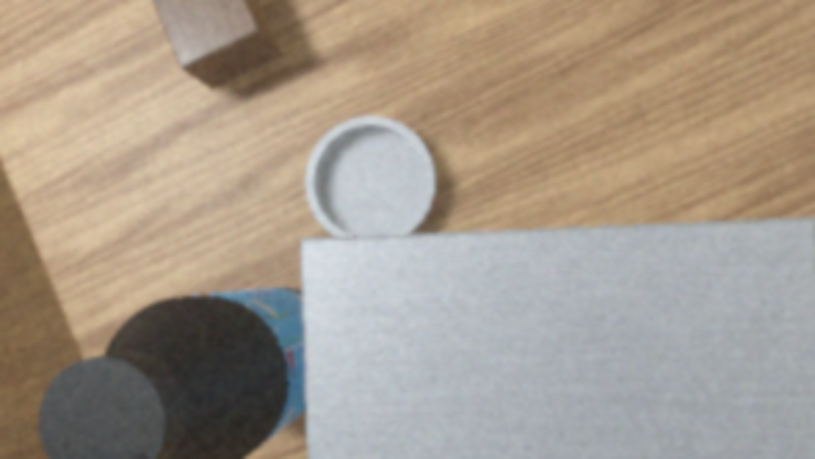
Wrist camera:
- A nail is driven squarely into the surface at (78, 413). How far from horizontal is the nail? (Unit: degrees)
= 90
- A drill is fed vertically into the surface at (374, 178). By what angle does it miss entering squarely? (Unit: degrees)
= 0
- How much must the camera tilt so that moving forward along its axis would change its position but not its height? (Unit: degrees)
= 84
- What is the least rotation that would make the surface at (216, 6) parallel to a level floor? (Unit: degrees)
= 0
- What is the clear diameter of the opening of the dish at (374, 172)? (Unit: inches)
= 2
